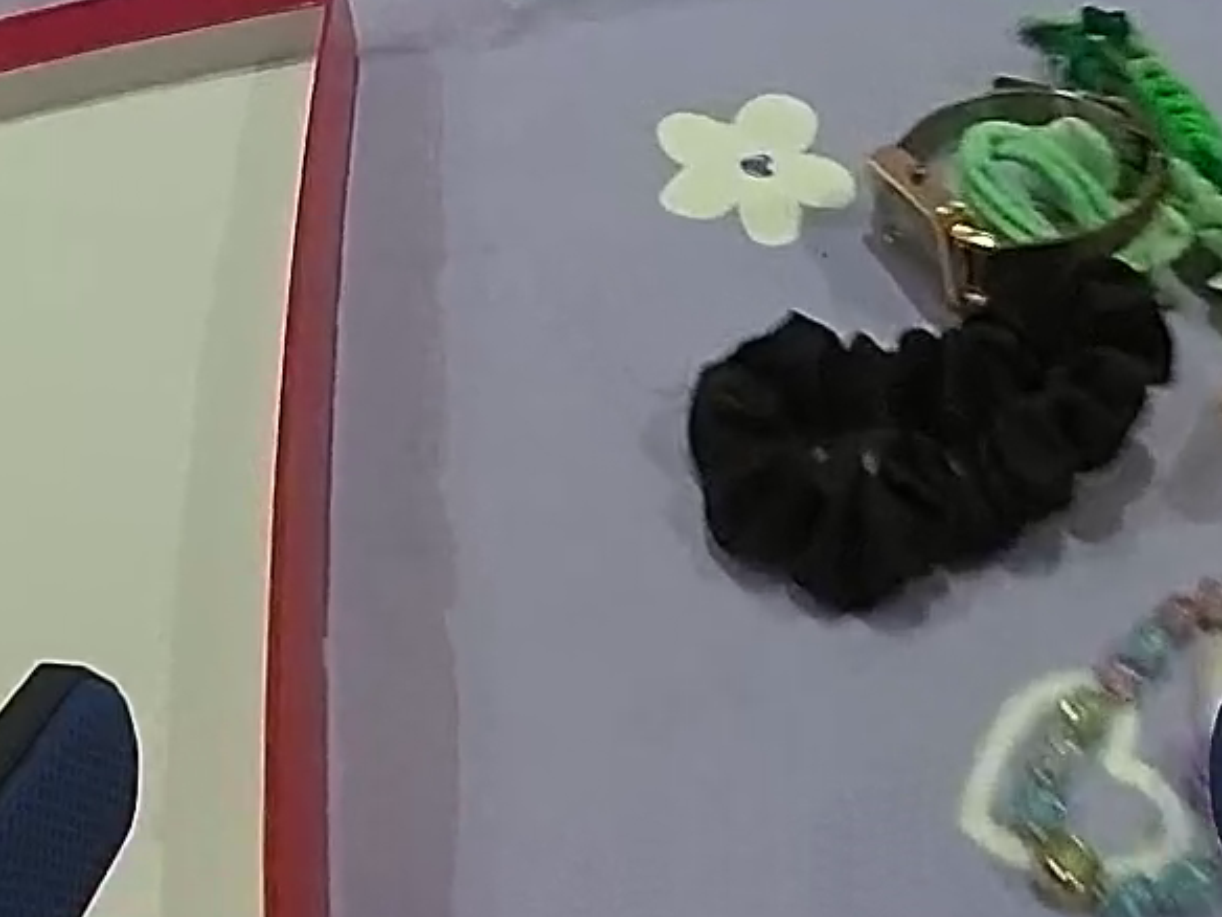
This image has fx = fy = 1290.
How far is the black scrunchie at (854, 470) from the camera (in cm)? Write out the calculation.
Physical span ≈ 7.7 cm
Opposite edges: (702, 486), (1145, 404)
Apparent span = sqrt((1145 - 702)^2 + (486 - 404)^2) = 451 px
Depth = focal length * physical span / apparent span = 1290 * 7.7 / 451 = 22.0 cm
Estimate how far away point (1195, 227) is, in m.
0.253
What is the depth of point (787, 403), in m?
0.220
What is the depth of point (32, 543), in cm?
22.0
